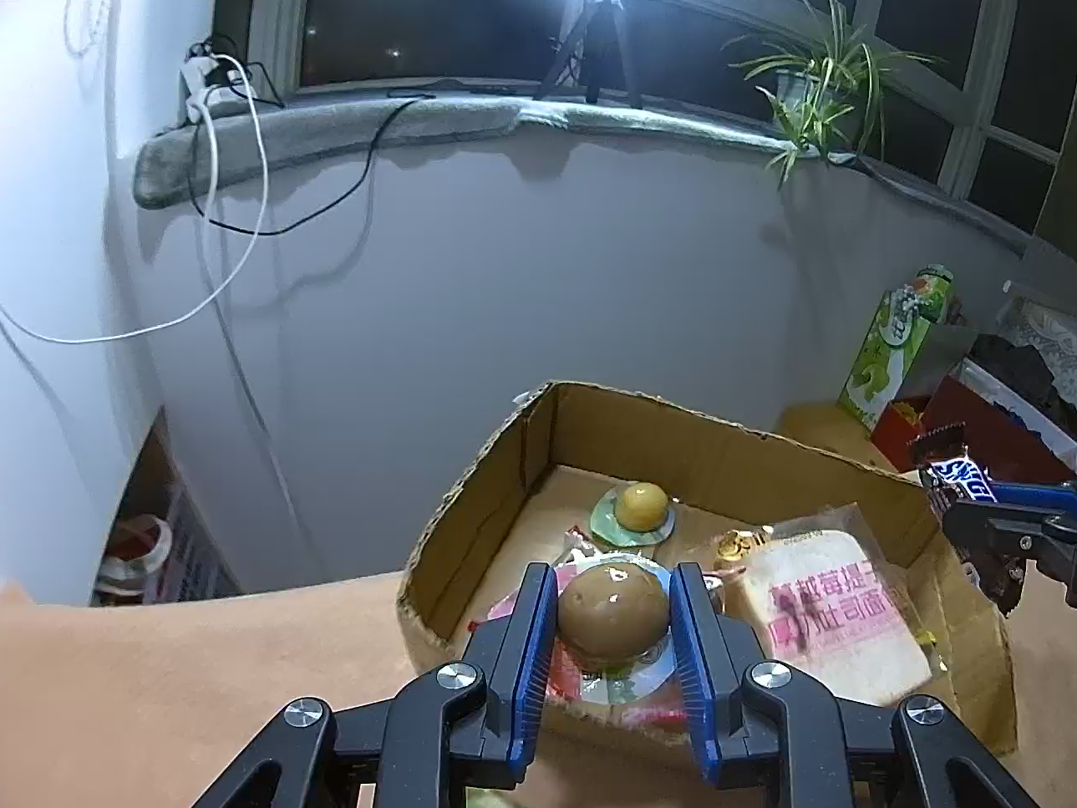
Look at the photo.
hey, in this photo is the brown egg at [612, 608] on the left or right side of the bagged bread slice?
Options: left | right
left

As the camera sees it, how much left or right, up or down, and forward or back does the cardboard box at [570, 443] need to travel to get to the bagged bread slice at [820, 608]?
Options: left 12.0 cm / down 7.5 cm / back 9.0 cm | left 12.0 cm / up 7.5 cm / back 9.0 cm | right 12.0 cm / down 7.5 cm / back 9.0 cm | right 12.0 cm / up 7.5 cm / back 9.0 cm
right 12.0 cm / down 7.5 cm / back 9.0 cm

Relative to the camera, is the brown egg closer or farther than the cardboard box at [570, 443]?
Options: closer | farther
closer

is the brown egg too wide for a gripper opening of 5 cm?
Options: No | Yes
No

